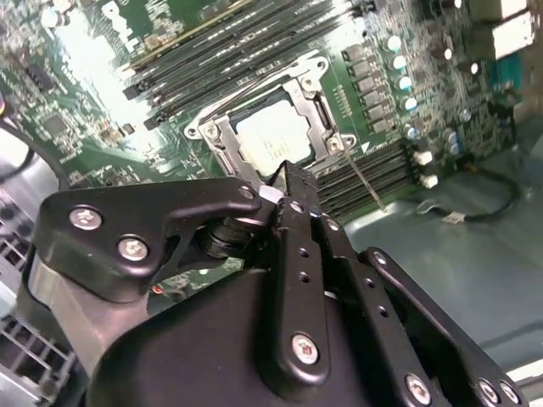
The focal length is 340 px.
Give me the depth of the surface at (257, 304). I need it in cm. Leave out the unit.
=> 7.9
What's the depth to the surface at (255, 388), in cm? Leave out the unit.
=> 6.1
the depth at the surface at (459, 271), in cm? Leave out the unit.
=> 19.7
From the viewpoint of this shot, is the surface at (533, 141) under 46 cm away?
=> yes
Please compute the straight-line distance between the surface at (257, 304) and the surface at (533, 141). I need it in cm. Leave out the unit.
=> 24.9
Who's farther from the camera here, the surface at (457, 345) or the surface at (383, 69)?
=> surface at (383, 69)
